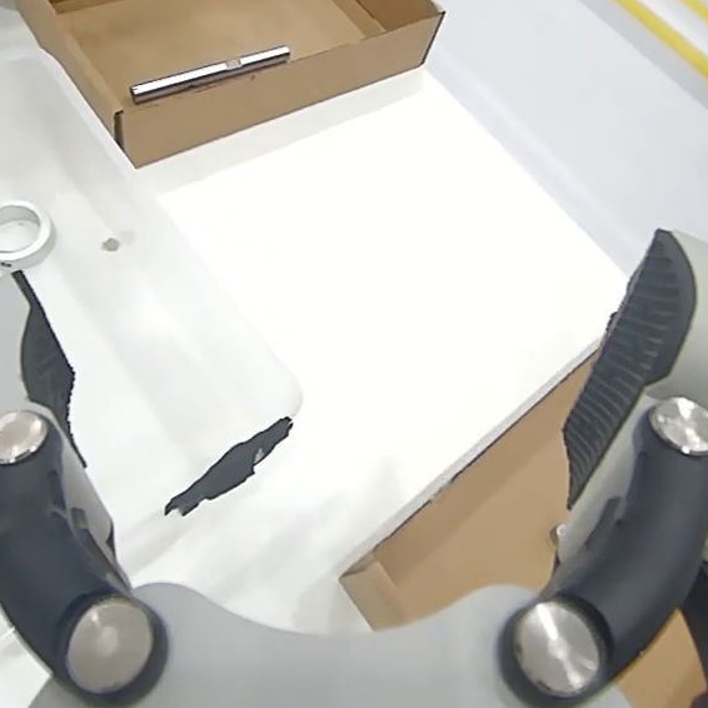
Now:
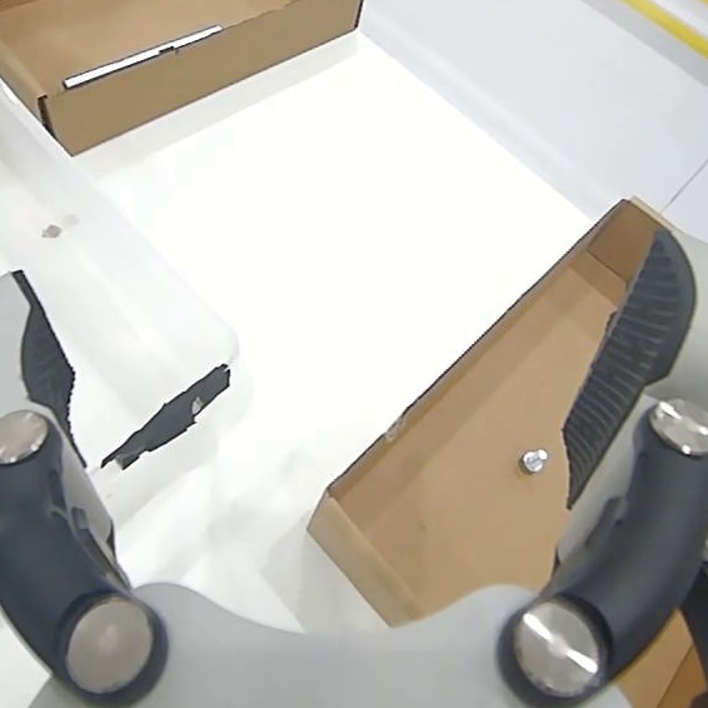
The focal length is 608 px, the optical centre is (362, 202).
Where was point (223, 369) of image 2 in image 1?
[286, 422]
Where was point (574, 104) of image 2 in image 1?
[609, 146]
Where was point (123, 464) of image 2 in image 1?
[183, 511]
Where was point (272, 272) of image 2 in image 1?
[322, 310]
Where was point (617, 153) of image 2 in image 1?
[647, 200]
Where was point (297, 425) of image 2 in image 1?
[336, 472]
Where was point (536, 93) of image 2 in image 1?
[572, 130]
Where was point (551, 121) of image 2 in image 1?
[584, 161]
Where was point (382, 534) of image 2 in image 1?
[412, 594]
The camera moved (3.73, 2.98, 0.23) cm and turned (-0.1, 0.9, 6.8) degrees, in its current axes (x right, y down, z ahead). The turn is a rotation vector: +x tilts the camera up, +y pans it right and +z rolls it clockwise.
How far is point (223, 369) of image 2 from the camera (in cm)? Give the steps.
Match in image 1: (286, 422)
Lens distortion: small
With the camera's turn undone = (286, 422) rotated by (0.1, -0.9, -6.8) degrees = (303, 429)
Shift in x = 303 - 223 = 80 px
Pixels from centre = 303 - 362 = -59 px
Depth = (focal length × move right - pixels from centre × move ahead) / shift = (608 × 3.73 - (-59) × 0.23) / 80 = (2267.84 - (-13.57)) / 80 = 2281.41 / 80 = 28.5 cm
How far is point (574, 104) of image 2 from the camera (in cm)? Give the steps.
Match in image 1: (609, 146)
Lens distortion: small
With the camera's turn undone = (609, 146) rotated by (0.1, -0.9, -6.8) degrees = (590, 117)
Shift in x = 590 - 574 = 16 px
Pixels from centre = 590 - 362 = 228 px
Depth = (focal length × move right - pixels from centre × move ahead) / shift = (608 × 3.73 - 228 × 0.23) / 16 = (2267.84 - 52.44) / 16 = 2215.4 / 16 = 138.5 cm
